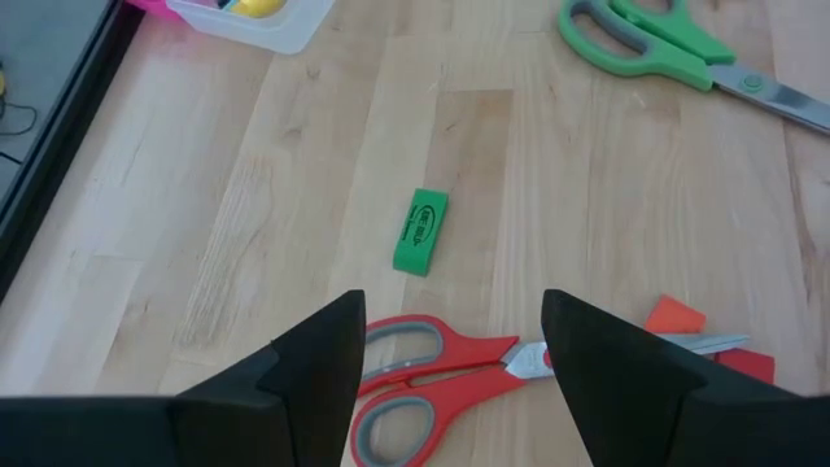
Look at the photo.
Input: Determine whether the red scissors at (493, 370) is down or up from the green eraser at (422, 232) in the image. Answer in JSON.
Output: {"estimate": "down"}
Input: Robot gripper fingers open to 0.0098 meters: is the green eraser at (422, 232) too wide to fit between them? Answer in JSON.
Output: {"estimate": true}
